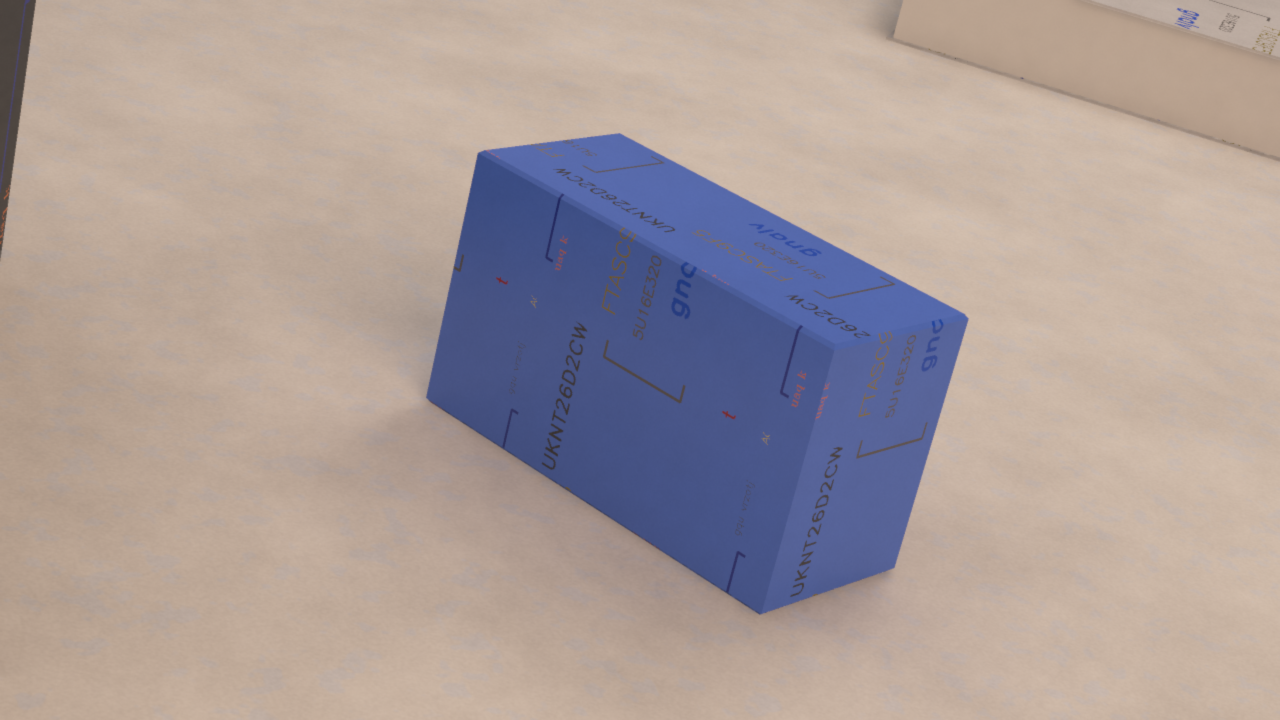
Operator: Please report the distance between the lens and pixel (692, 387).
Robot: 47.5 cm
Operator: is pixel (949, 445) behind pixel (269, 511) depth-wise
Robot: Yes
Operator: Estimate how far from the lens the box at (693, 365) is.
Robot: 47.4 cm
